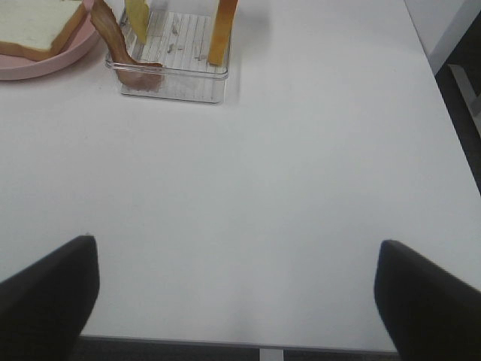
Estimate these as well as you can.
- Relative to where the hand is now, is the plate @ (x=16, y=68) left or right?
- Left, no doubt.
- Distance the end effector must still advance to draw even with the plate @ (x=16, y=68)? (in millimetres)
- About 324 mm along the axis.
